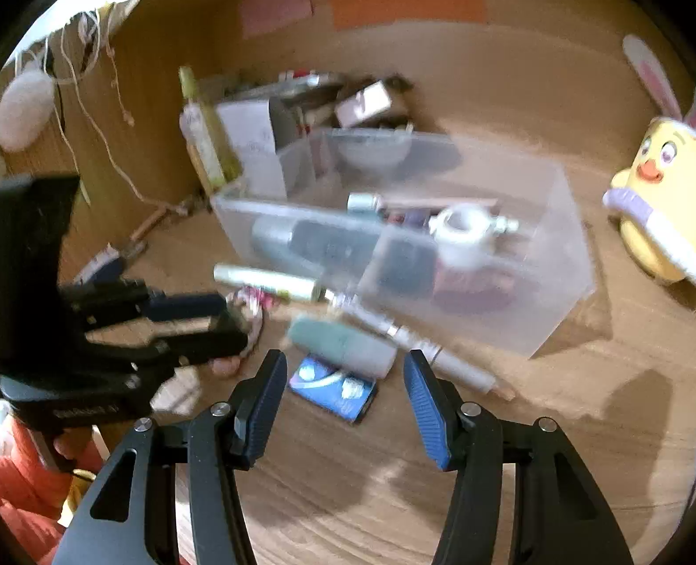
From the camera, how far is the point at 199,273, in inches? 10
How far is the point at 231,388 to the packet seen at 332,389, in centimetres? 7
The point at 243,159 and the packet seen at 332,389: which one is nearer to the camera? packet seen at 332,389
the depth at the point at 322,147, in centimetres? 29
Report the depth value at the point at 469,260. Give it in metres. 0.12
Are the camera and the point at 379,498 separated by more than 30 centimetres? no
